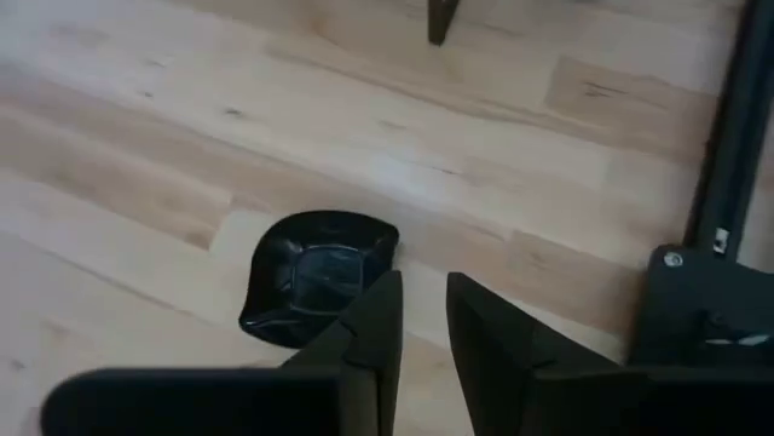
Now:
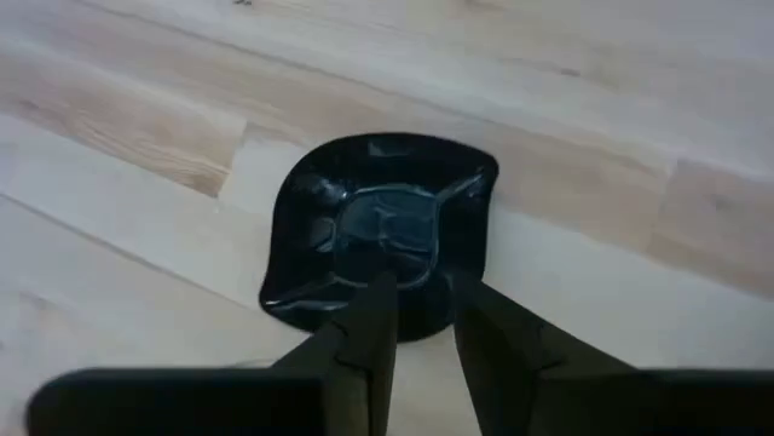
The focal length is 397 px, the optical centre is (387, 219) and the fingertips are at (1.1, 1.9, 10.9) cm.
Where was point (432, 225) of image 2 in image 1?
[358, 271]
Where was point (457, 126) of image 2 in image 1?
[378, 206]
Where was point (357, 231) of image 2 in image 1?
[308, 275]
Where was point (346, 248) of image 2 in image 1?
[300, 286]
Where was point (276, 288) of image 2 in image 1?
[252, 313]
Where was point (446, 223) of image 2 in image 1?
[367, 270]
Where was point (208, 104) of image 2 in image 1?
[203, 183]
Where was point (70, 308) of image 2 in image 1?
[84, 332]
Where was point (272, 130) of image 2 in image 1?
[251, 203]
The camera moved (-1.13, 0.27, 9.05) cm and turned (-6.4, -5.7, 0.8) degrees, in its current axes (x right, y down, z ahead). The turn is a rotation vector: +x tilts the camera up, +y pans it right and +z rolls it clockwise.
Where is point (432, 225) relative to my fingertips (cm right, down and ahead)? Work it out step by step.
Same point in image 1: (358, 271)
Lens distortion: small
With the camera's turn undone = (358, 271) rotated by (6.4, 5.7, -0.8) degrees = (398, 226)
Disparity in x = 398 - 432 = -34 px
Pixels from centre = 398 - 387 = 11 px
Depth = (focal length × move right - pixels from centre × move ahead) / disparity = (397 × (-1.13) - 11 × 9.05) / (-34) = (-448.61 - 99.55) / (-34) = -548.16 / (-34) = 16.1 cm
Right of the camera = (x - centre x) × depth / focal length = (432 - 387) × 16.1 / 397 = 1.8 cm
Down from the camera = (y - centre y) × depth / focal length = (225 - 219) × 16.1 / 397 = 0.2 cm
Offset = (right, down, depth) - fingertips = (1.8, 0.2, 16.1) - (1.1, 1.9, 10.9) = (0.7, -1.7, 5.2) cm
Between the fingers? no
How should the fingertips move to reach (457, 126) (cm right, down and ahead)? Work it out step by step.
Same point in image 1: (378, 206)
Lens distortion: small
With the camera's turn undone = (378, 206) rotated by (6.4, 5.7, -0.8) degrees = (417, 161)
Disparity in x = 417 - 457 = -40 px
Pixels from centre = 417 - 387 = 30 px
Depth = (focal length × move right - pixels from centre × move ahead) / disparity = (397 × (-1.13) - 30 × 9.05) / (-40) = (-448.61 - 271.5) / (-40) = -720.11 / (-40) = 18.0 cm
Right of the camera = (x - centre x) × depth / focal length = (457 - 387) × 18.0 / 397 = 3.2 cm
Down from the camera = (y - centre y) × depth / focal length = (126 - 219) × 18.0 / 397 = -4.2 cm
Offset = (right, down, depth) - fingertips = (3.2, -4.2, 18.0) - (1.1, 1.9, 10.9) = (2.1, -6.1, 7.1) cm
Between the fingers? no
